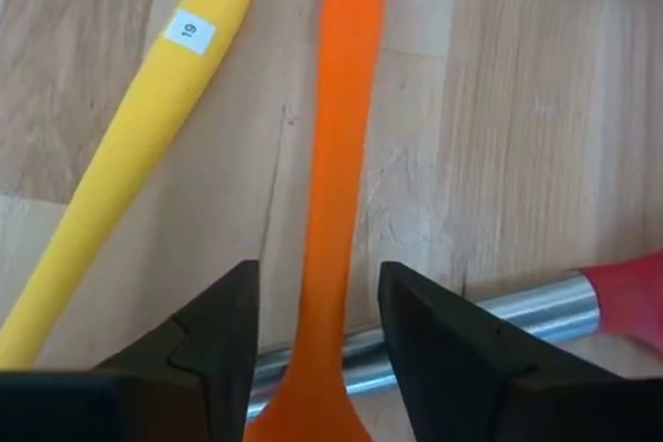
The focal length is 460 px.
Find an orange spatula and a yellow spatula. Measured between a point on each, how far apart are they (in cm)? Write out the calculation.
Orange spatula: at (337, 159), depth ~ 11.4 cm
Yellow spatula: at (115, 184), depth ~ 11.0 cm
Gap across the image ~ 5.4 cm
Depth gap = 11.4 - 11.0 = 0.4 cm
Distance = sqrt(gap across the image**2 + depth gap**2) = sqrt(5.4**2 + 0.4**2) = 5.4 cm
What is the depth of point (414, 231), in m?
0.124
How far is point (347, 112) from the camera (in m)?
0.117
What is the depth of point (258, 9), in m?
0.133
